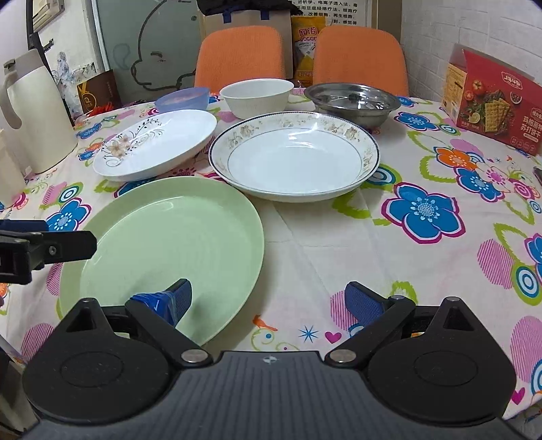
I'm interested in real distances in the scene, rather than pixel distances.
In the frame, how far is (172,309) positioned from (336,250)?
0.131 metres

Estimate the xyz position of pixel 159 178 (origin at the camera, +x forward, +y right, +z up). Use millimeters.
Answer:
(283, -135, 52)

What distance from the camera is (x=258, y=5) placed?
0.859m

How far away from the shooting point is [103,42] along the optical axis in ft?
3.739

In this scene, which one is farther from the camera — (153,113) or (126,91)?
(126,91)

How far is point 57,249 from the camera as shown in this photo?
10.9cm

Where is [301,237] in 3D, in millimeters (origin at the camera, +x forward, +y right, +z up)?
(205, 25, -14)

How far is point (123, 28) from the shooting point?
108.4 cm

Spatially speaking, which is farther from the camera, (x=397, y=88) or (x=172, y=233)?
(x=397, y=88)

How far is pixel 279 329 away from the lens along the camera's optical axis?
0.152 m

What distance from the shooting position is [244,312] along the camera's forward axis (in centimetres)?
16.2

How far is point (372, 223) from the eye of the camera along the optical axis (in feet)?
0.689

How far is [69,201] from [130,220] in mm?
149

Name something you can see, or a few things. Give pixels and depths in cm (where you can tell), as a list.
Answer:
- steel bowl [352, 100]: 36.5 cm
- blue bowl [183, 98]
- cream thermos jug [37, 111]
- green plate [169, 243]: 20.9 cm
- white bowl [256, 96]
- gold-rimmed deep plate [295, 155]: 29.6 cm

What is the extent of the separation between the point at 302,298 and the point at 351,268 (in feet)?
0.146

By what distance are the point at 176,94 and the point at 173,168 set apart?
0.255 meters

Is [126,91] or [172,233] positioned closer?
[172,233]

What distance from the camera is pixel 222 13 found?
0.897 m
